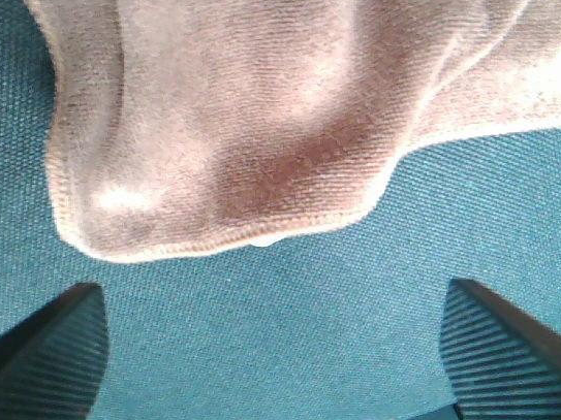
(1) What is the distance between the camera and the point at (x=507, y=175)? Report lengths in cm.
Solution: 19.2
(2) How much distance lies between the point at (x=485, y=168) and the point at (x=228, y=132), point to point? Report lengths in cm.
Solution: 9.6
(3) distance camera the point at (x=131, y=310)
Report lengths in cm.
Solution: 21.1
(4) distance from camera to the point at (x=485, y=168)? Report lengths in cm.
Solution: 18.9
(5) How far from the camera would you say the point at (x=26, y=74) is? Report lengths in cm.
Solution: 15.2
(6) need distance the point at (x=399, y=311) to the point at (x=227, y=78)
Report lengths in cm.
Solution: 13.2
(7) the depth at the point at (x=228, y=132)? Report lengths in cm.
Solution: 16.2
